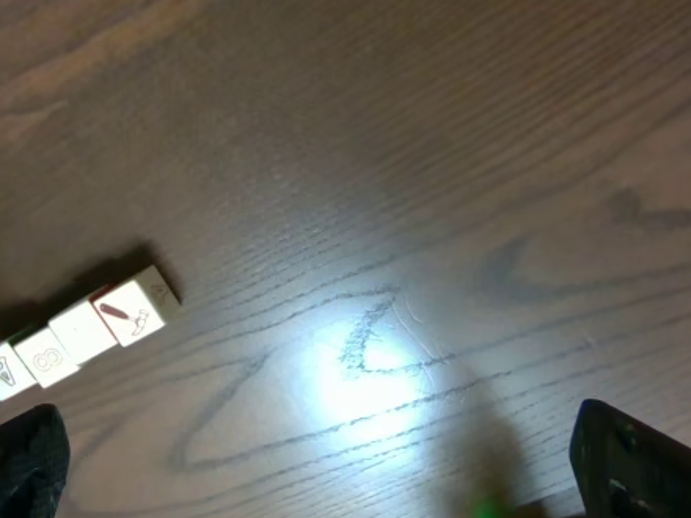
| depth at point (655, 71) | 10.1 inches |
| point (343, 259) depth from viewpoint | 11.3 inches |
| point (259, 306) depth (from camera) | 11.7 inches |
